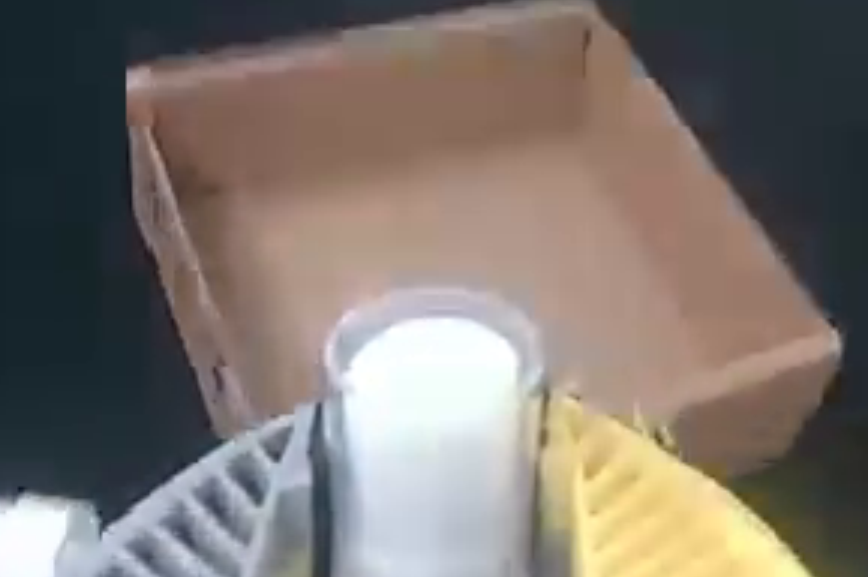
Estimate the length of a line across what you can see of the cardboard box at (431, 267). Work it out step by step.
Physical span ≈ 17.9 cm
Edge pixels: (173, 308), (748, 218)
Apparent span = sqrt((748 - 173)^2 + (308 - 218)^2) = 582 px
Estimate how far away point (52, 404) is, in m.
0.39
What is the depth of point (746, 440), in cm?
40.6
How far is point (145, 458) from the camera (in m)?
0.38
